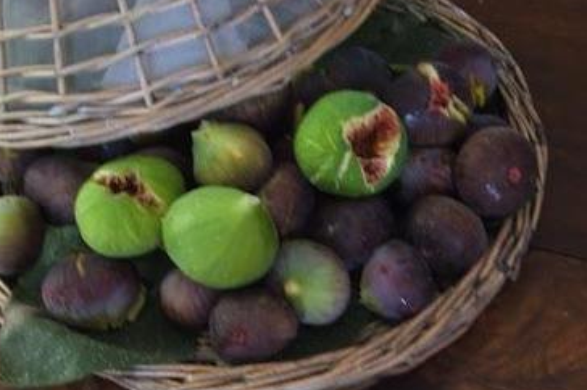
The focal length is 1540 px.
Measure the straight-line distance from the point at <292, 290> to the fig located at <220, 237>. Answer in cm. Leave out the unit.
4.8

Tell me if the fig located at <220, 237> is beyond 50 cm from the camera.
Yes

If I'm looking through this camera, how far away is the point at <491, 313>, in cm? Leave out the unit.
79.9

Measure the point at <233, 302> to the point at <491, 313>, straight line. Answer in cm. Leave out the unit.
14.0

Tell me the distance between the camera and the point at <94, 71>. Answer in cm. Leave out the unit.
72.5

